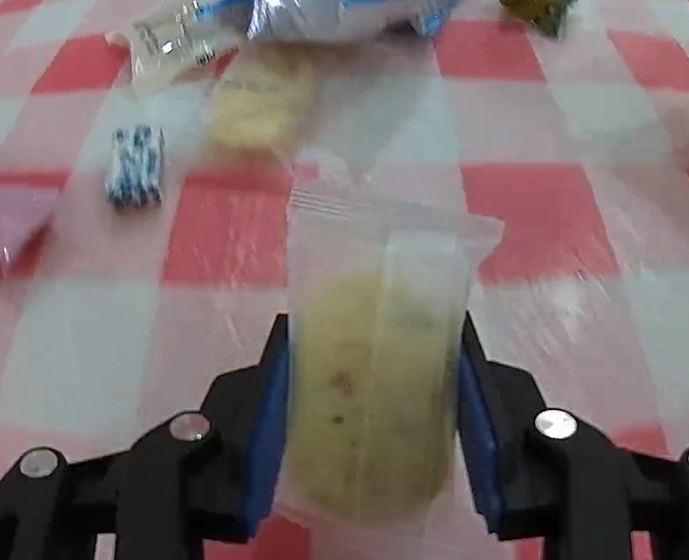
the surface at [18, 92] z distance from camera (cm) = 23.7
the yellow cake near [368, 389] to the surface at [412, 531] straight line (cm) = 5.3
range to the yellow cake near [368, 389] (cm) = 11.0
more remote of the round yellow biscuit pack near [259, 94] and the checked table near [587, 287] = round yellow biscuit pack
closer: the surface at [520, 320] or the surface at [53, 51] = surface at [520, 320]
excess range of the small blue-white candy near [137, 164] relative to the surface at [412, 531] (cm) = 5.5
